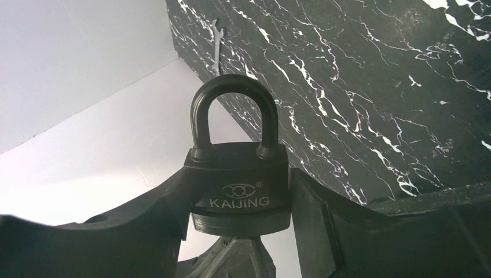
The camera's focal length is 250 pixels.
If a banner gradually covered the image from the bottom up, which of the wrench at 217,33 or the padlock at 235,171 would be hidden first?
Answer:
the padlock
Does the padlock at 235,171 fall short of being as close to the camera as the wrench at 217,33?
Answer:
no
If y counts upward from the bottom of the image, does min(y of the wrench at 217,33, y of the padlock at 235,171) equal the y of the wrench at 217,33?
Answer:
no
Towing the padlock at 235,171 and the wrench at 217,33 away from the lens together, is the wrench at 217,33 the trailing one?
Answer:
no
